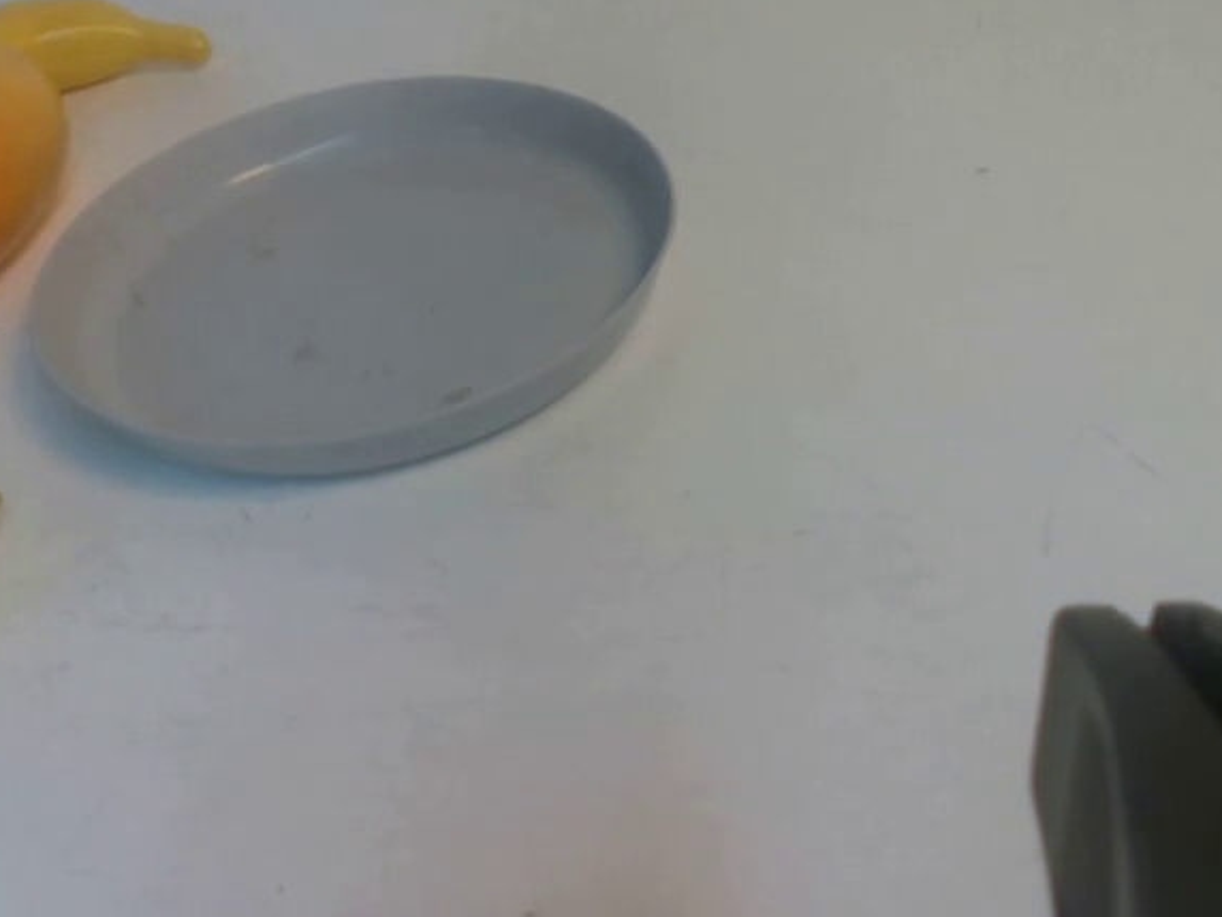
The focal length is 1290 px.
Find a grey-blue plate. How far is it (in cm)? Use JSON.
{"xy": [359, 270], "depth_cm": 39.6}
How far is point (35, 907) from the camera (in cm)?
25.0
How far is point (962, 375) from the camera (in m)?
0.340
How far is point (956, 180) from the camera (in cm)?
40.8
